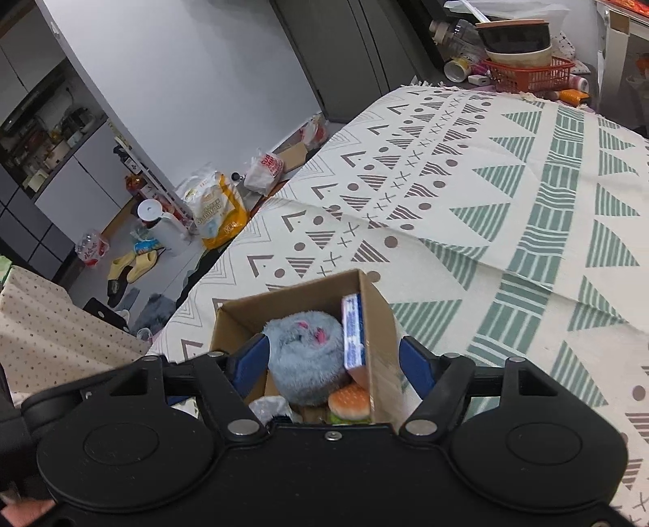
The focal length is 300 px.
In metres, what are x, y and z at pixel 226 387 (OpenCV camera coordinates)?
(-0.028, 0.032, 0.072)

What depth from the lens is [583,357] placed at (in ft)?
0.617

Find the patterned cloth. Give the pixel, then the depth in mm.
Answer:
(528, 202), 306 mm

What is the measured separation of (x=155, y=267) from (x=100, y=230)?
42.39 inches

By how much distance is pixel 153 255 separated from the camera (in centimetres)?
135.4

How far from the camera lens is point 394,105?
53.5 centimetres

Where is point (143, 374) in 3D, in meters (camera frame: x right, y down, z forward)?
(-0.057, 0.033, 0.075)

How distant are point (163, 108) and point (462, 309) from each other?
49.47 inches

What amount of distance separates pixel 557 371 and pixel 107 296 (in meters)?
1.937

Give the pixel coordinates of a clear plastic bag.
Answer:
(270, 408)

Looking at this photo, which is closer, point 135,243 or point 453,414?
point 453,414

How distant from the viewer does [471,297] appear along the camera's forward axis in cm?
27.4

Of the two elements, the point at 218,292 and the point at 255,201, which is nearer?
the point at 218,292

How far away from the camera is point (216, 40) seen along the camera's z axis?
963 millimetres

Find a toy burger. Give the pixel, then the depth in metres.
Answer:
(349,401), 0.220 metres

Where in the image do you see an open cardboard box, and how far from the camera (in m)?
[381, 320], 0.236 m

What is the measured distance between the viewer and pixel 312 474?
0.145 ft

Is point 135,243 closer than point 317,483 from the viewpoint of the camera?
No

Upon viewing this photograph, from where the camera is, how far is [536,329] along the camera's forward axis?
22.5cm

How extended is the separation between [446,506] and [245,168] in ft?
4.767

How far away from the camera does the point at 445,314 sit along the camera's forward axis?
0.915 ft

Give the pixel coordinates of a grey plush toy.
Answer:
(304, 356)

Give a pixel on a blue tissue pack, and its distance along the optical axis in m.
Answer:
(352, 333), 0.229 m
